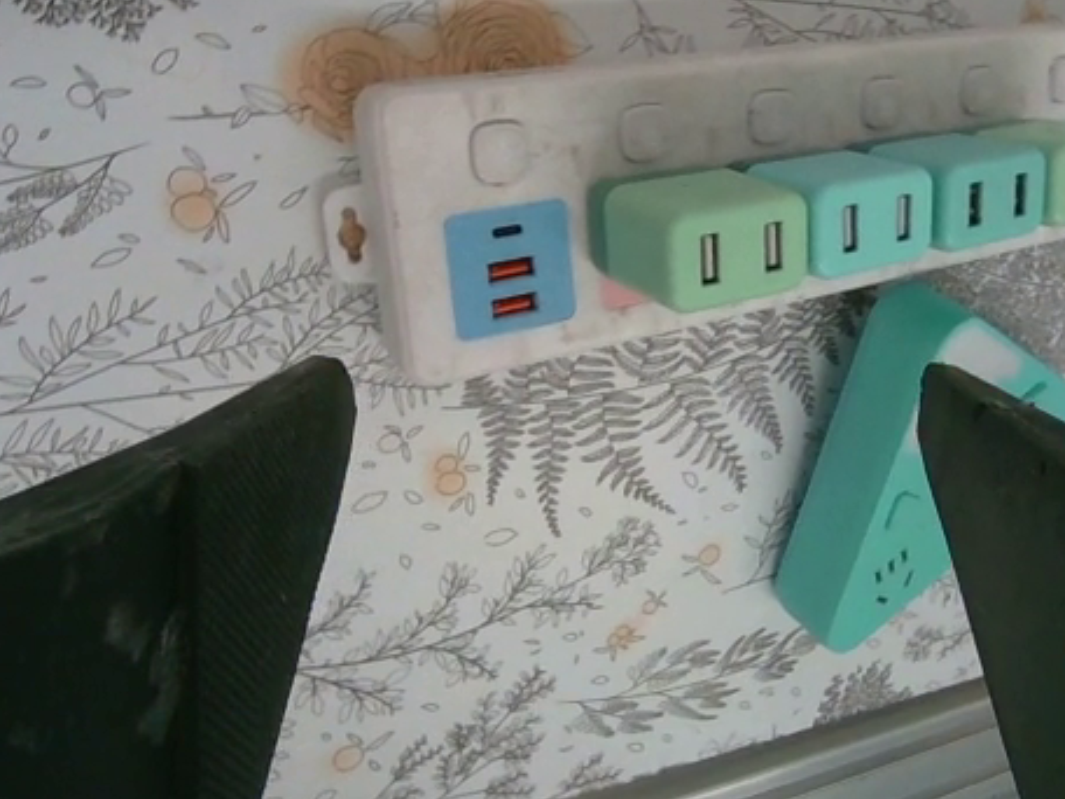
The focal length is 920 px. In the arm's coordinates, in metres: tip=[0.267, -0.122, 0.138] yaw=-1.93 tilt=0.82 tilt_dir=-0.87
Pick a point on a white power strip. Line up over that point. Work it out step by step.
White power strip: at (449, 146)
Going straight down, the gripper lands at: (457, 277)
Gap right in the image ≈ -0.001 m
Gap up in the image ≈ 0.034 m
Image right, in the arm's axes = (cos(yaw), sin(yaw)) = (cos(-1.93), sin(-1.93)) = (-0.352, -0.936)
Image up, in the arm's axes = (-sin(yaw), cos(yaw)) = (0.936, -0.352)
Move = gap right × image right + gap up × image up = -0.001 × (-0.352, -0.936) + 0.034 × (0.936, -0.352) = (0.032, -0.011) m
Target = tip + move = (0.267, -0.122) + (0.032, -0.011) = (0.299, -0.133) m
Length of the move = √(0.032² + (-0.011)²) = 0.034 m
Lined up before moving (within 0.02 m)? 0.034 ≥ 0.02, so no
